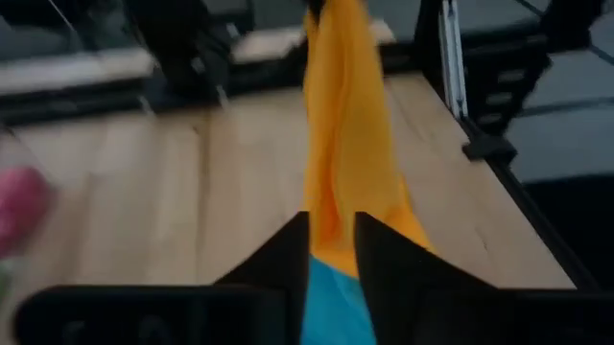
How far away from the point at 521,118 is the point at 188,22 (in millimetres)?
1880

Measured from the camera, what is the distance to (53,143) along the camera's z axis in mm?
423

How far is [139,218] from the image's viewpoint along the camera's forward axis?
0.34m

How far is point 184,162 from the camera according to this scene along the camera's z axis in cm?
38.9

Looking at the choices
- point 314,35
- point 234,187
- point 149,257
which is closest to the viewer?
point 314,35

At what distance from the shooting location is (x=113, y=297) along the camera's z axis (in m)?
0.03

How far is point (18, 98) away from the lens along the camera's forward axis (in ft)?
1.51

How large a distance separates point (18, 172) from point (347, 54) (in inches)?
15.32

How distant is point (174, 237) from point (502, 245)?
0.33 metres

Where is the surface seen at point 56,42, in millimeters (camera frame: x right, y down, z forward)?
(-1865, -979, 2262)

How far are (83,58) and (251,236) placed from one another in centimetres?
50.3

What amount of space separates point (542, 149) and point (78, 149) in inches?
73.86

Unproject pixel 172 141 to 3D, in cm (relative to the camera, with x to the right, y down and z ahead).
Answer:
(-18.4, -4.6, 41.5)

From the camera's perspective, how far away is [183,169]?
38.2 cm

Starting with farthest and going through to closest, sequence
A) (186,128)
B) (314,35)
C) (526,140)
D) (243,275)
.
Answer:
(526,140)
(186,128)
(314,35)
(243,275)

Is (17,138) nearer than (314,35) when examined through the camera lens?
No

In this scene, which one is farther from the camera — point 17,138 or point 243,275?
point 17,138

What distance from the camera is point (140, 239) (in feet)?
1.06

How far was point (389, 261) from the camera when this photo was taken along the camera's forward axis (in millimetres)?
73

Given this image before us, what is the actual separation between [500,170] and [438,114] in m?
0.11

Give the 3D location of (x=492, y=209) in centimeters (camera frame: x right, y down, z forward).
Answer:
(19.5, 3.6, 32.8)

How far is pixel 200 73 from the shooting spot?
45.0 centimetres

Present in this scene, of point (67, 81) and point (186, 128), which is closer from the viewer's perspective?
point (186, 128)

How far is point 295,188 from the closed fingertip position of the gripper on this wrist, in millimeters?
248

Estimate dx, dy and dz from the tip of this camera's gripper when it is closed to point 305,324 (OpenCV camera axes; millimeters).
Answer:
(-13, 102, 141)

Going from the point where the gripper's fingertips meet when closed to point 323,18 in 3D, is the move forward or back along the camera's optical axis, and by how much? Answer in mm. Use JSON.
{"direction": "forward", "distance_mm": 38}

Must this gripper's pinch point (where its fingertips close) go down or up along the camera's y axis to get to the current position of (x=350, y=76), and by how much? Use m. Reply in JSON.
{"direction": "up", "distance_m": 0.067}
